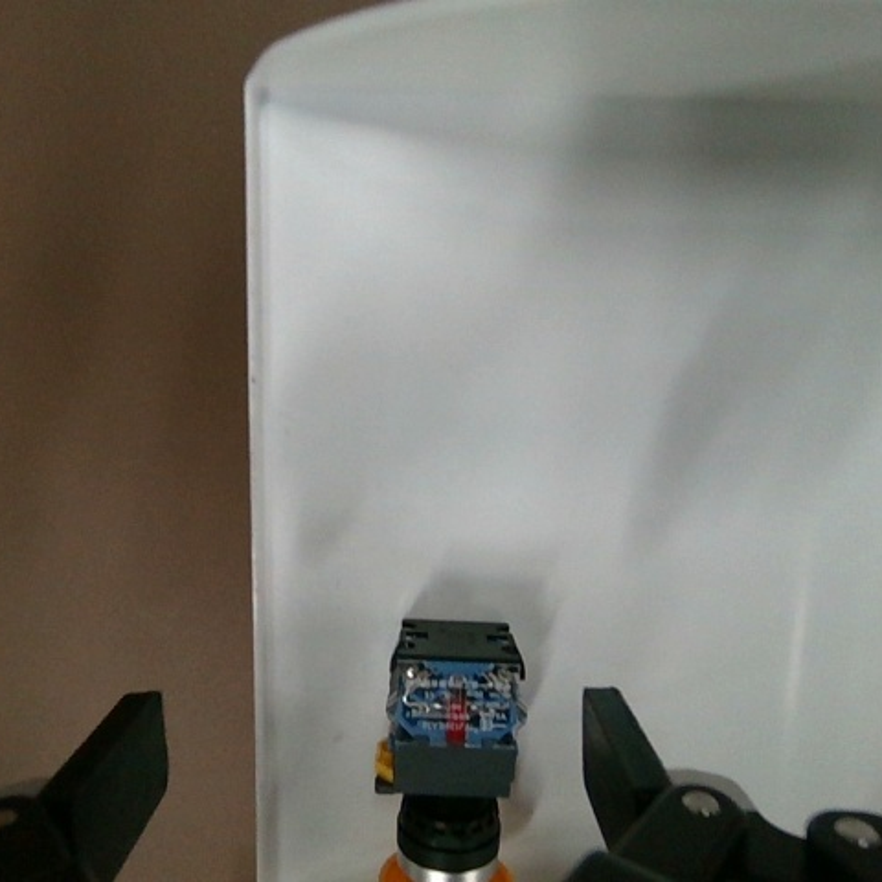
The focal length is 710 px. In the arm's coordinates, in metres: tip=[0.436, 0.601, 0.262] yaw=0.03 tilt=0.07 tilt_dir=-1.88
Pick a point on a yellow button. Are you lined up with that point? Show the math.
Yellow button: pixel (456, 708)
Spot straight below the gripper: (389, 598)
Error right in the picture ≈ 0.020 m
Error up in the picture ≈ -0.016 m
Picture right, in the arm's axes = (cos(yaw), sin(yaw)) = (cos(0.03), sin(0.03)) = (1.000, 0.030)
Picture up, in the arm's axes = (-sin(yaw), cos(yaw)) = (-0.030, 1.000)
Move = error right × picture right + error up × picture up = 0.020 × (1.000, 0.030) + (-0.016) × (-0.030, 1.000) = (0.020, -0.015) m
Target = tip + move = (0.436, 0.601) + (0.020, -0.015) = (0.456, 0.586) m
Length of the move = √(0.020² + (-0.015)²) = 0.025 m
Lined up (within 0.02 m)? 0.025 ≥ 0.02, so no
